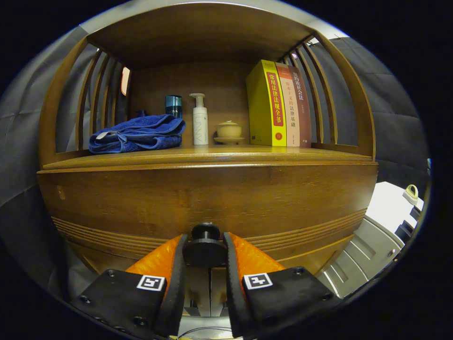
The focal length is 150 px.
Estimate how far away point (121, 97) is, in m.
0.41
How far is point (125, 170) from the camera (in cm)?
12.6
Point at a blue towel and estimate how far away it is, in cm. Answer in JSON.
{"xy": [150, 132], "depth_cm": 24.7}
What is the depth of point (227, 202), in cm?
13.2
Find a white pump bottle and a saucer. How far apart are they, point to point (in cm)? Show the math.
White pump bottle: at (200, 111), depth ≈ 42.6 cm
Saucer: at (225, 140), depth ≈ 42.0 cm
Difference in the image plane ≈ 12.7 cm
Depth difference = 42.6 − 42.0 = 0.6 cm
Straight-line distance = √(difference in the image plane² + depth difference²) = √(12.7² + 0.6²) = 12.7 cm
